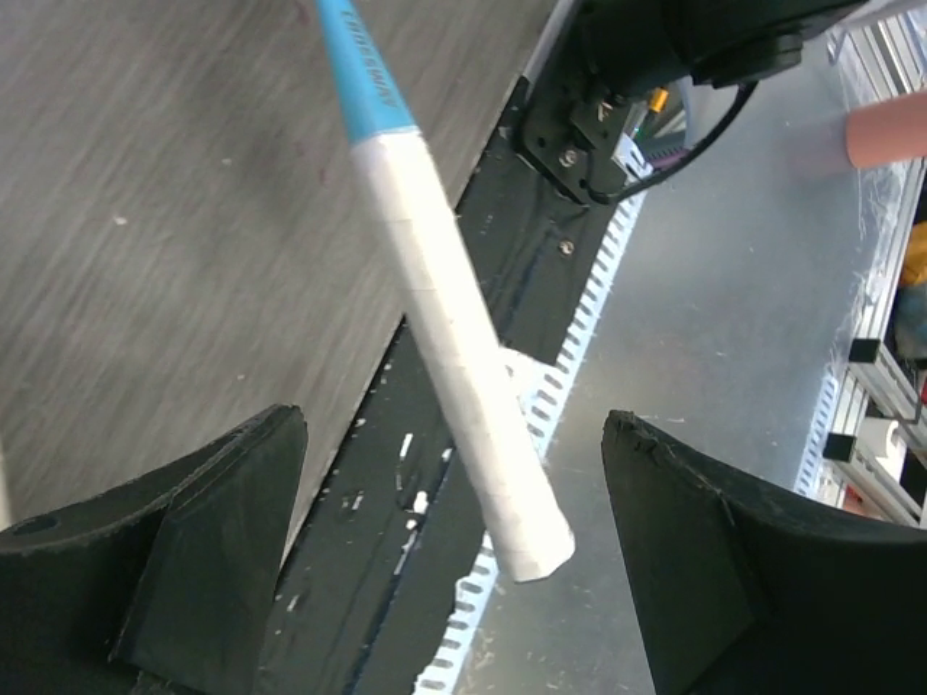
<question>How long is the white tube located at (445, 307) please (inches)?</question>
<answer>6.1 inches</answer>
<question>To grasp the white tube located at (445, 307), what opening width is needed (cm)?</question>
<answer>2.5 centimetres</answer>
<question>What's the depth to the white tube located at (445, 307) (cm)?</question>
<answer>18.2 centimetres</answer>
